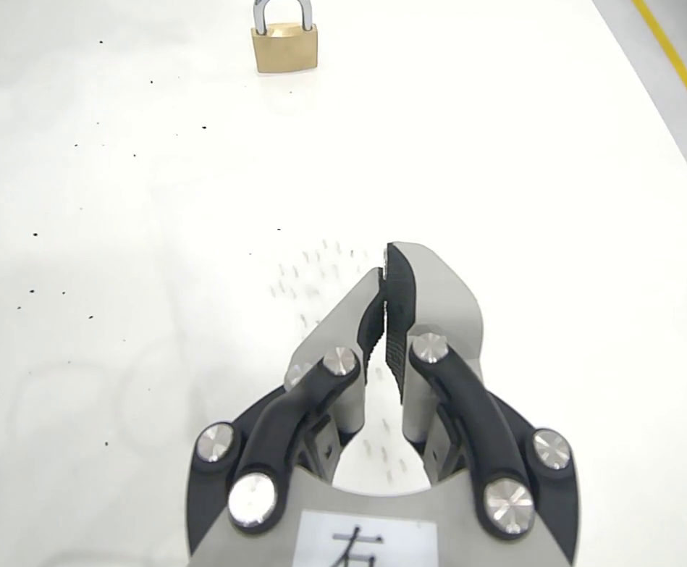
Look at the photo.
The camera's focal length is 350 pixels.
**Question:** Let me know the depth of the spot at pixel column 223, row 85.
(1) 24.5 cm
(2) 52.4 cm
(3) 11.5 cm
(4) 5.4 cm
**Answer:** 1

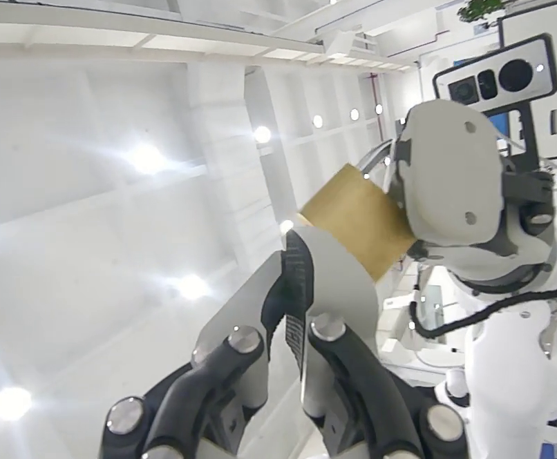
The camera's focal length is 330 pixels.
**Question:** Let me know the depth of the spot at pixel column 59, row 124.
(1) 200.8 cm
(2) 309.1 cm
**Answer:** 2

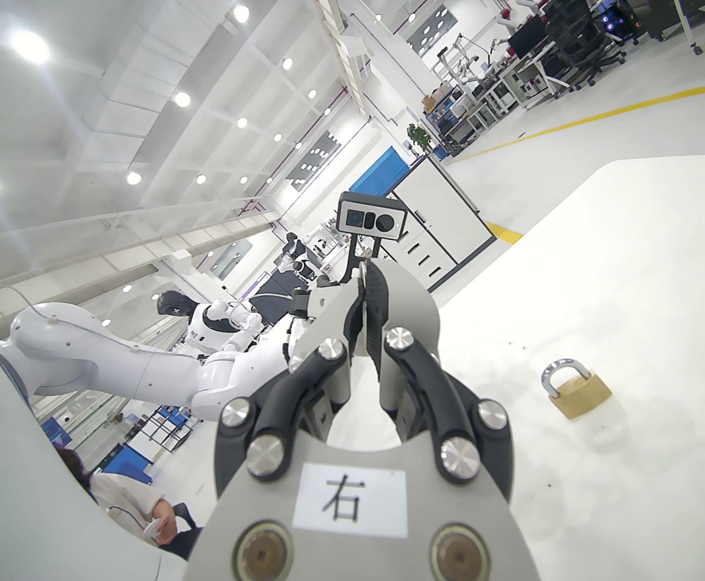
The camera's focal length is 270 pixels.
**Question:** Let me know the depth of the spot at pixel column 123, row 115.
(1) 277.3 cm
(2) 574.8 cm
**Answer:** 1

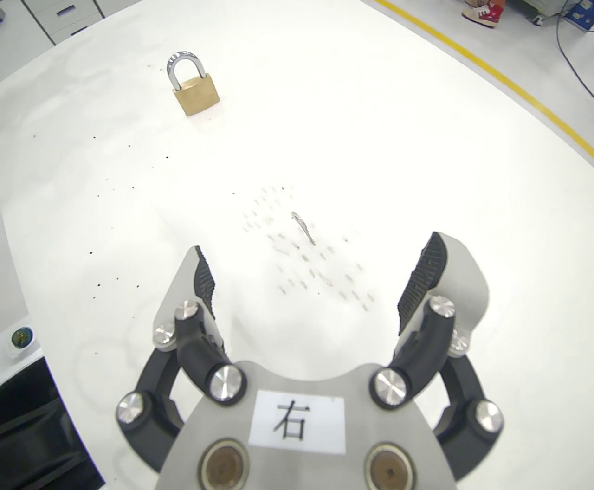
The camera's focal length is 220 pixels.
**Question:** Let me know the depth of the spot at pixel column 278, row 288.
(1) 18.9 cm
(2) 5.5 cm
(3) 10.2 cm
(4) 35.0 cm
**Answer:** 1

